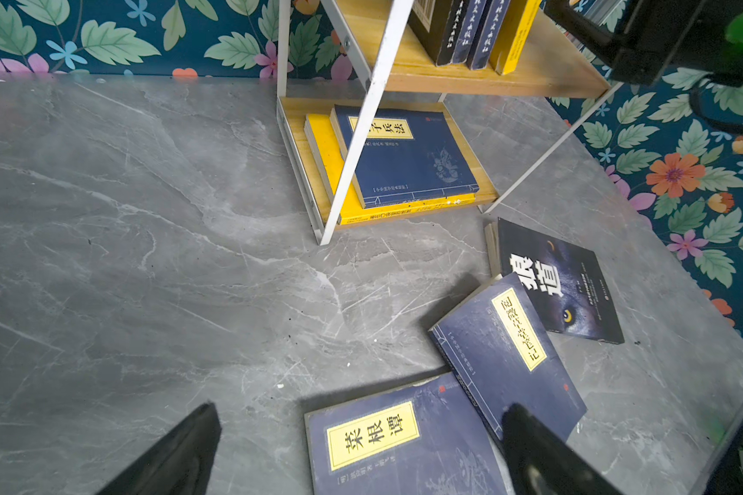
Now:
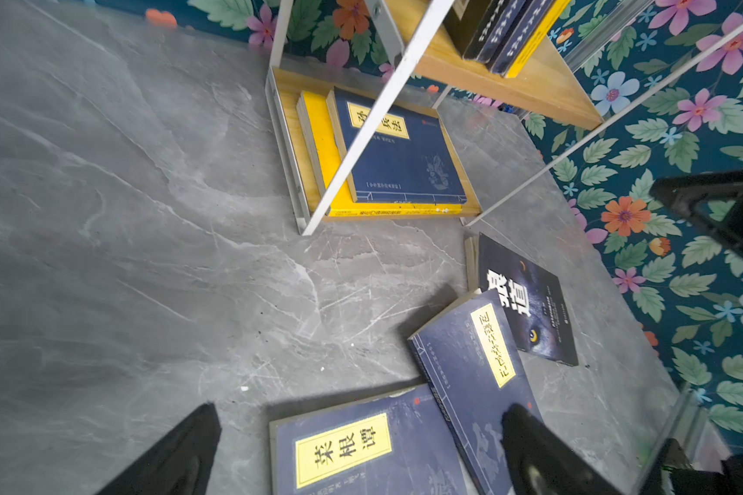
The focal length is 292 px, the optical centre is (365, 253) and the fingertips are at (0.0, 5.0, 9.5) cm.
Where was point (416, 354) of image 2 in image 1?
[438, 344]
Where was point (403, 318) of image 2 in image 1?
[424, 311]
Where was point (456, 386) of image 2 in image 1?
[482, 372]
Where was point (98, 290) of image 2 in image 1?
[156, 313]
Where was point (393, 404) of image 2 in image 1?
[418, 393]
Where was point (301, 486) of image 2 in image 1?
[335, 469]
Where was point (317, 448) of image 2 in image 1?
[347, 434]
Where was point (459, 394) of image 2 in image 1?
[486, 379]
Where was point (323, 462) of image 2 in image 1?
[354, 447]
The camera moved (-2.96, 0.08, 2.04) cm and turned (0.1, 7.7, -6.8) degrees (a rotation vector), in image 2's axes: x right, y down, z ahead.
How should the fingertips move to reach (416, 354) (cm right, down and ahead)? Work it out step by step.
In image 1: (438, 344)
Lens distortion: small
Without the rotation = (438, 344) rotated by (-0.1, -7.7, 6.8) degrees = (387, 348)
Shift in x = 387 - 416 = -29 px
Pixels from centre = 387 - 365 = 22 px
Depth = (focal length * move right - pixels from centre * move ahead) / shift = (292 * (-2.96) - 22 * 2.04) / (-29) = (-864.32 - 44.88) / (-29) = -909.2 / (-29) = 31.4 cm
Right of the camera ≈ 5.5 cm
Down from the camera ≈ 10.1 cm
Offset = (right, down, depth) - fingertips = (5.5, 10.1, 31.4) - (0.0, 5.0, 9.5) = (5.5, 5.1, 21.9) cm
If I closed now, would that point be between the fingertips? no
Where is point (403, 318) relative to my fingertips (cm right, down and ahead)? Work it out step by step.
In image 1: (424, 311)
Lens distortion: small
Without the rotation = (424, 311) rotated by (-0.1, -7.7, 6.8) degrees = (377, 315)
Shift in x = 377 - 403 = -26 px
Pixels from centre = 377 - 365 = 12 px
Depth = (focal length * move right - pixels from centre * move ahead) / shift = (292 * (-2.96) - 12 * 2.04) / (-26) = (-864.32 - 24.48) / (-26) = -888.8 / (-26) = 34.2 cm
Right of the camera ≈ 4.5 cm
Down from the camera ≈ 7.1 cm
Offset = (right, down, depth) - fingertips = (4.5, 7.1, 34.2) - (0.0, 5.0, 9.5) = (4.5, 2.1, 24.7) cm
If I closed now, would that point be between the fingertips? no
